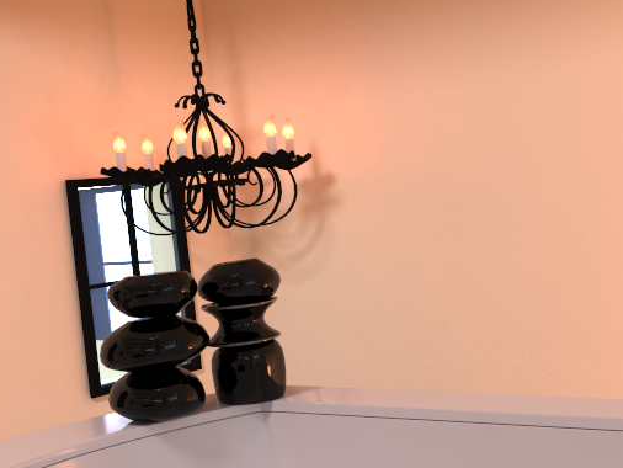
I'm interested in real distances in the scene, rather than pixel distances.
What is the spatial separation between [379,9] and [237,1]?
0.57 m

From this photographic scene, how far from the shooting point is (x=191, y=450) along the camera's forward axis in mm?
1531

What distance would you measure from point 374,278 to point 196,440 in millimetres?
1841

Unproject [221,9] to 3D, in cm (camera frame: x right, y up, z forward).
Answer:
(-30, 75, 362)

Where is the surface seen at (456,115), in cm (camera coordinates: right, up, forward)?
(41, 34, 311)

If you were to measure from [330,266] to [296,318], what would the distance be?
0.23 meters

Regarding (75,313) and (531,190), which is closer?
(531,190)

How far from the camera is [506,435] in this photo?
136 cm

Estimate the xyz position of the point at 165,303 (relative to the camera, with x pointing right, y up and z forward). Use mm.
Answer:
(-198, -94, 1496)

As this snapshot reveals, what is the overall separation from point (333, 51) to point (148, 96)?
1.98 feet

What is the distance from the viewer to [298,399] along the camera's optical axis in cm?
158

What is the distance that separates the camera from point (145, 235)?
11.1 ft

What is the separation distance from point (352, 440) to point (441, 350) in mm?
1753

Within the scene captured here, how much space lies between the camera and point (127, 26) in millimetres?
3406

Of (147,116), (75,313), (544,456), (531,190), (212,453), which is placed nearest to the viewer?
(544,456)

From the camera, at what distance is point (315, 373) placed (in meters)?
3.53

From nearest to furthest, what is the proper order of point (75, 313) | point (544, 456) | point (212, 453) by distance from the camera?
point (544, 456) < point (212, 453) < point (75, 313)

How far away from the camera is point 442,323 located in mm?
3210

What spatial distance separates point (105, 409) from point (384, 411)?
1936 mm

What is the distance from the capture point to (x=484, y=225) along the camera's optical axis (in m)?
3.09

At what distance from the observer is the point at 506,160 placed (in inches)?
119

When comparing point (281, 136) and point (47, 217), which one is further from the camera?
point (281, 136)
